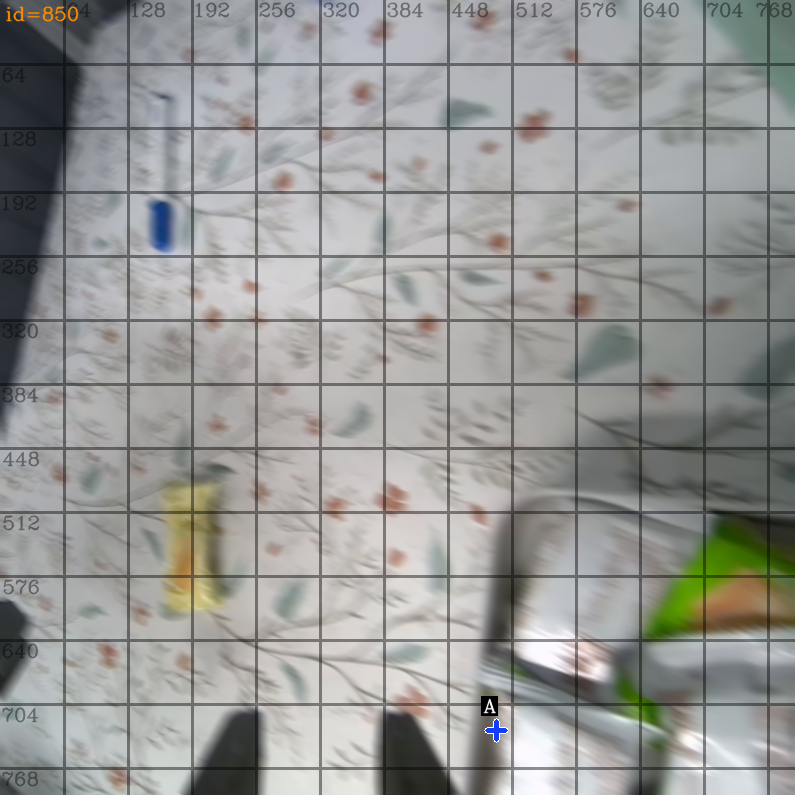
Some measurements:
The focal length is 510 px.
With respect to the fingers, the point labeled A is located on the right.
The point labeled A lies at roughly 19.2 centimetres from the camera.
